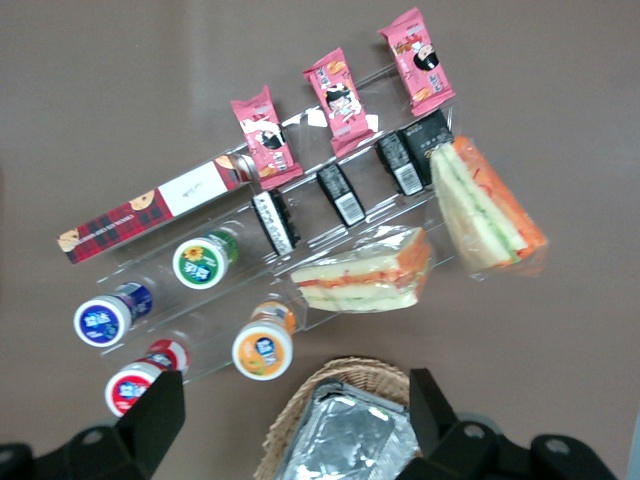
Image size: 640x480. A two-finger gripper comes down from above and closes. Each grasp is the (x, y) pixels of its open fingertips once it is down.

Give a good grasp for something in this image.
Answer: [[231, 328], [301, 354]]

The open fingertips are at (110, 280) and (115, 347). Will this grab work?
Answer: Yes

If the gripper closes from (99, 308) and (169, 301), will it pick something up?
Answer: No

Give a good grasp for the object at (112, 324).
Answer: [[94, 287], [132, 341]]

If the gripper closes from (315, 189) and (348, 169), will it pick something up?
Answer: Yes

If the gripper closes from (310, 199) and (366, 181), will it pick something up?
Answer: Yes

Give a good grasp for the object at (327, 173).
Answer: [[321, 206], [360, 184]]

